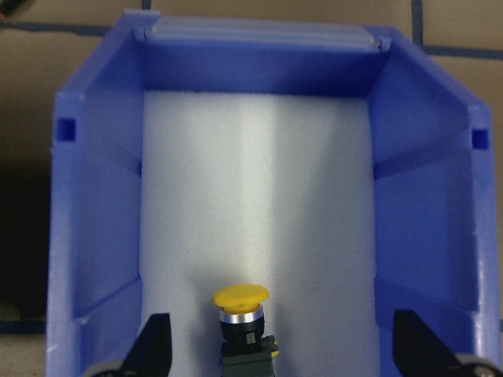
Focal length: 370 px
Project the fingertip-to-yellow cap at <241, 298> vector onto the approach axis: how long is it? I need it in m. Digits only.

0.073

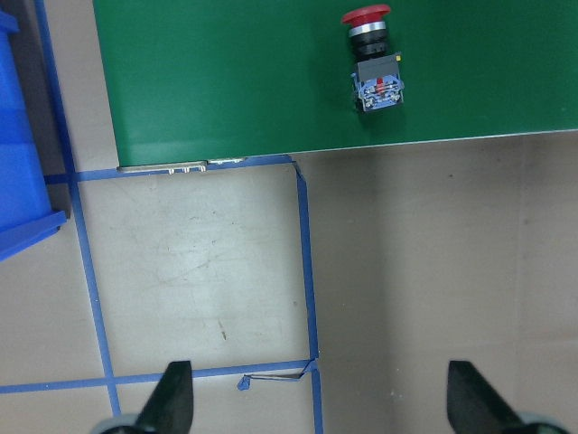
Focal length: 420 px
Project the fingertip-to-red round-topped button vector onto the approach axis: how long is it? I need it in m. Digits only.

0.182

